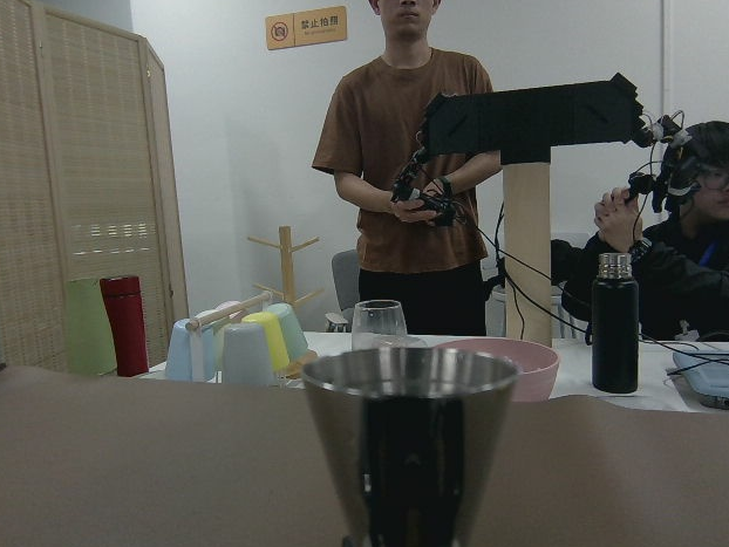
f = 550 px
> Checking: how far is the point at x=140, y=81 from my camera right now? Answer in cm. Tell me briefly.
Roughly 187.5 cm from the viewpoint.
> The point at x=264, y=113 vs the point at x=645, y=500: is the first one nearer the camera?
no
> Checking: how far is the point at x=184, y=366 from my camera right now? Answer in cm. Tell me briefly.
It's about 79.3 cm away.
